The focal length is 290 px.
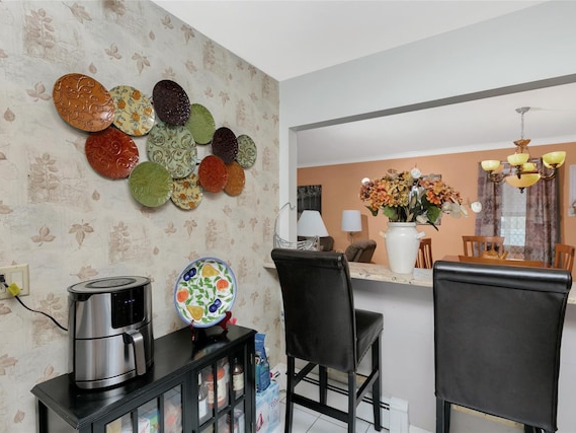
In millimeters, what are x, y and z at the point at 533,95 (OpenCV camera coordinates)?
(2248, -1099, 2616)

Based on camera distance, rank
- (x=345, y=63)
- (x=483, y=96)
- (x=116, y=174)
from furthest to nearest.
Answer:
1. (x=345, y=63)
2. (x=483, y=96)
3. (x=116, y=174)

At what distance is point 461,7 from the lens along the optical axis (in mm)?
1462

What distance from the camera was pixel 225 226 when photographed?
1828mm

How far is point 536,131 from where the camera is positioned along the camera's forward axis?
12.1 ft

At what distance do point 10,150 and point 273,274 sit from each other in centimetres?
161

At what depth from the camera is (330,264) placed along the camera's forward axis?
1288 mm

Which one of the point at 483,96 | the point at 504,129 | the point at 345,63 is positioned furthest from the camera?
the point at 504,129

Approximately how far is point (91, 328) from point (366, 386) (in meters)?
1.33

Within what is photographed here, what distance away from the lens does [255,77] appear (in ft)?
6.82

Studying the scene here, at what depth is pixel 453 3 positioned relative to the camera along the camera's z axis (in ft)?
4.72

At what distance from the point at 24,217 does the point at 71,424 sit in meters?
0.69

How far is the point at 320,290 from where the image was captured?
54.4 inches

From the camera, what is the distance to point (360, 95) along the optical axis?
1930mm

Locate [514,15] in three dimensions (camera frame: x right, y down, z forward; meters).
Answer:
(1.16, -1.02, 1.47)

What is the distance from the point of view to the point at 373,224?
18.2 feet

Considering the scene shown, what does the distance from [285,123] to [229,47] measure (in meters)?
0.65

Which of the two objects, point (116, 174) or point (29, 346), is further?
point (116, 174)

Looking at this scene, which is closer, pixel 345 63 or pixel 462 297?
pixel 462 297

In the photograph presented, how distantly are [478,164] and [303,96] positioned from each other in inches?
142

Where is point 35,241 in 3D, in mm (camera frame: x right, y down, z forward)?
(-904, 91, 1078)

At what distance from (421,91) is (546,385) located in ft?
4.97

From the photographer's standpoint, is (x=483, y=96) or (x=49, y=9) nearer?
(x=49, y=9)
